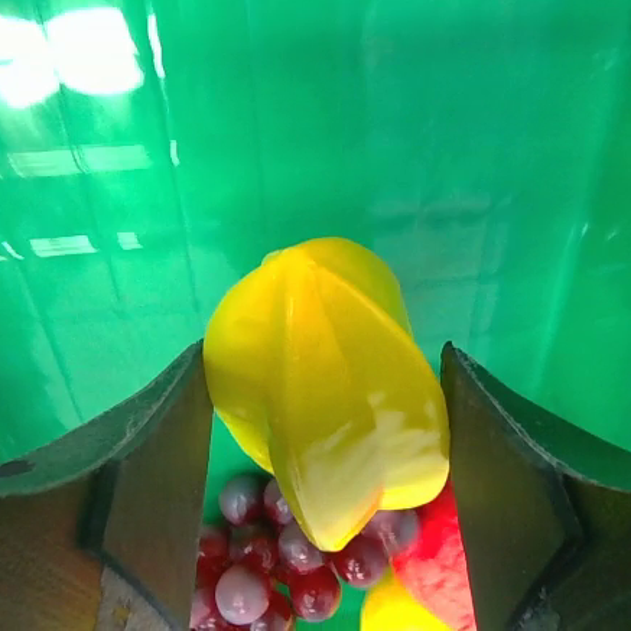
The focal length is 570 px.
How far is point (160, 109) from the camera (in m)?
0.15
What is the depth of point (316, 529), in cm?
13.3
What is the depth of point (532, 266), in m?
0.20
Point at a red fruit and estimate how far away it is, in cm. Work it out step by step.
Pixel: (315, 591)
Edge pixels: (292, 603), (340, 588)
Apparent size = √((340 - 292)² + (603 - 588)²) = 50 px
Physical size ≈ 1.9 cm
Depth = focal length · physical size / apparent size = 570 · 1.9 / 50 = 21.7 cm
